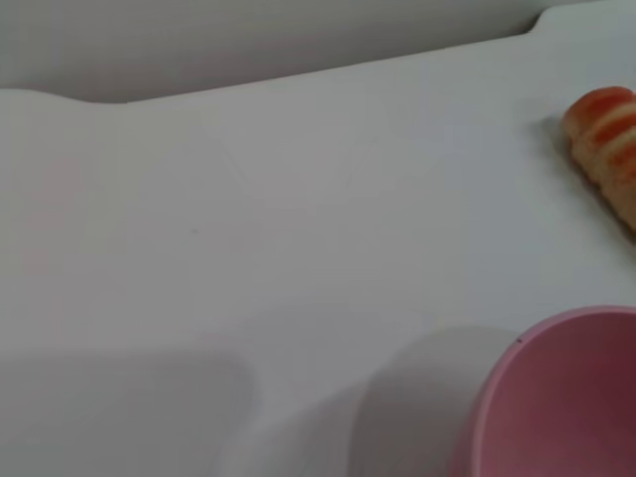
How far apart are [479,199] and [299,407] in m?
0.164

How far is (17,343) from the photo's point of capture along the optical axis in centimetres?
23.2

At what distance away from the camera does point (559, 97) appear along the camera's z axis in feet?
1.361

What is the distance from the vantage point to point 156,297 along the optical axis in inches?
10.10

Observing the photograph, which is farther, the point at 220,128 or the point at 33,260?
the point at 220,128

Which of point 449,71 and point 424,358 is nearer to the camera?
point 424,358

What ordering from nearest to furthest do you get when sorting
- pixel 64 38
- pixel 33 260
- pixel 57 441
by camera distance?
1. pixel 57 441
2. pixel 33 260
3. pixel 64 38

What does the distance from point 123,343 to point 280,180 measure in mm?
117

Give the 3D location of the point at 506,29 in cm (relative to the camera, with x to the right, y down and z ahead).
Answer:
(15.3, -16.6, 48.0)

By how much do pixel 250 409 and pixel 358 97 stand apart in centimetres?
20.7

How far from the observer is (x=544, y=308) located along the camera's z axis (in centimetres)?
30.3

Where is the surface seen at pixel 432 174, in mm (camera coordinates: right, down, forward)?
(69, -38, 342)

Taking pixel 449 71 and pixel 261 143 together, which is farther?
pixel 449 71

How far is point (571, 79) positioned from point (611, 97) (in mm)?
76

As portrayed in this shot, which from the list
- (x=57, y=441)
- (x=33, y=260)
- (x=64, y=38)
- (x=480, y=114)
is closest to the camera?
(x=57, y=441)

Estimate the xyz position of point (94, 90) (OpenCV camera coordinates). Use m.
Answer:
(-0.117, -0.081, 0.330)

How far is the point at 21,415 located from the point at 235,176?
146 mm

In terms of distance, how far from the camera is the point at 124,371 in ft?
0.770

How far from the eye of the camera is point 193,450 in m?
0.224

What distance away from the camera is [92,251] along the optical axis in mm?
262

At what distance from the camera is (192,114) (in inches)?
12.81

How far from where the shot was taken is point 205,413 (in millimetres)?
232

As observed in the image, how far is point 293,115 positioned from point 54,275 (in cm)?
15.8
